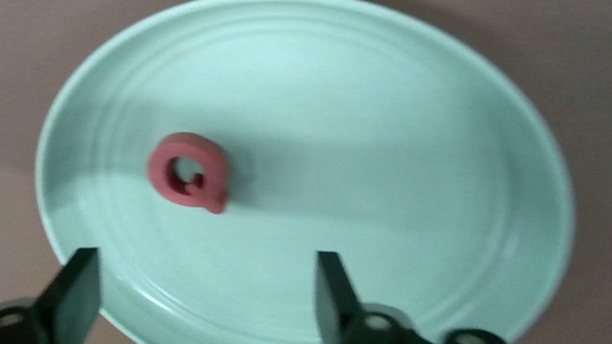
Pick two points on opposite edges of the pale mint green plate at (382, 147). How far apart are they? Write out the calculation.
Actual span: about 19.2 cm
Edges: (50, 239), (544, 126)
Apparent span = sqrt((544 - 50)^2 + (239 - 126)^2) = 507 px
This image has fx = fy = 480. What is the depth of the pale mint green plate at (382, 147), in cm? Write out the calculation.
Distance from the camera = focal length * actual span / apparent span = 480 * 19.2 / 507 = 18.2 cm
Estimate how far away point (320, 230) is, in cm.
20.6
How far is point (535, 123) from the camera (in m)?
0.141
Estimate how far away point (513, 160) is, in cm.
16.2
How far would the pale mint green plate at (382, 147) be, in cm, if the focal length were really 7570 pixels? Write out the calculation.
Distance from the camera = focal length * actual span / apparent span = 7570 * 19.2 / 507 = 286.7 cm
